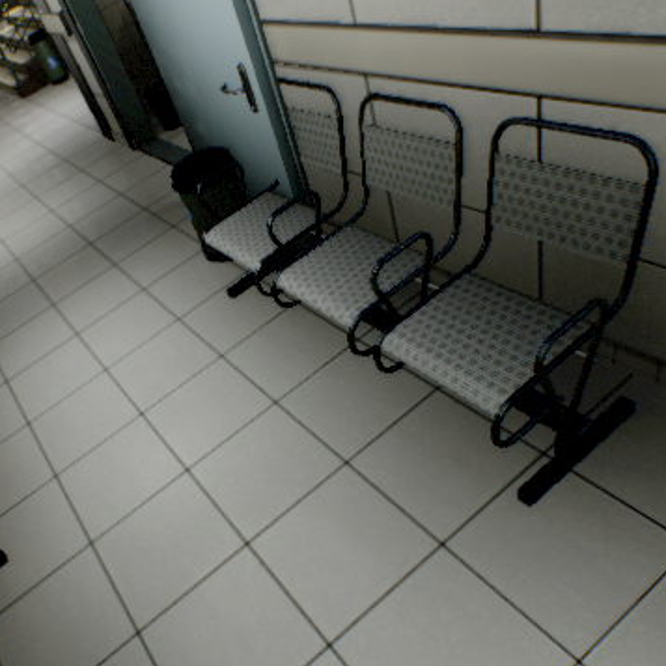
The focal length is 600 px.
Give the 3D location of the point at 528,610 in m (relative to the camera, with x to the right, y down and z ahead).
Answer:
(0.57, 0.84, 1.81)

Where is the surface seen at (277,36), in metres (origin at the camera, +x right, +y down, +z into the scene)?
(-0.27, -1.31, 2.79)

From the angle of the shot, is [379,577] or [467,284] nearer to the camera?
[379,577]

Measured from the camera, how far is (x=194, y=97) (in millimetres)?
3576

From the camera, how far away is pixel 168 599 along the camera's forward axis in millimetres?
2064

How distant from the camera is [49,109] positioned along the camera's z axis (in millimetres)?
7510

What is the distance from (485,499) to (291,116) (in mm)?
1943

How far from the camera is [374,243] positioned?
2.59 metres

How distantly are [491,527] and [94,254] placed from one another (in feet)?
11.1

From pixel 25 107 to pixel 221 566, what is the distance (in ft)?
26.3

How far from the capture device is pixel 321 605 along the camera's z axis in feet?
6.37

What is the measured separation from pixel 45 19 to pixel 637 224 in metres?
5.39

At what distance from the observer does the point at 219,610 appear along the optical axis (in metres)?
1.99

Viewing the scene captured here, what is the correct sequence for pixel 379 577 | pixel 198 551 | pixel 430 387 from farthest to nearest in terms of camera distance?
1. pixel 430 387
2. pixel 198 551
3. pixel 379 577

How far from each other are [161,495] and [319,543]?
0.76 metres

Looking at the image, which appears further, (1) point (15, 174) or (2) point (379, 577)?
(1) point (15, 174)

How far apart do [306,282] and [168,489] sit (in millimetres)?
1059

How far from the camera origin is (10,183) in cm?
588

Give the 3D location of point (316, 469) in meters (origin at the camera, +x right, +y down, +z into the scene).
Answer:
(-0.08, 0.55, 2.36)

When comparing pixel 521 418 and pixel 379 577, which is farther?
pixel 521 418

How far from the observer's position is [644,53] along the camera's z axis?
167 centimetres

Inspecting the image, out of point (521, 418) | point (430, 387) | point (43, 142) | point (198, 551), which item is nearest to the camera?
point (198, 551)

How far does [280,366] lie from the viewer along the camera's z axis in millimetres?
2864
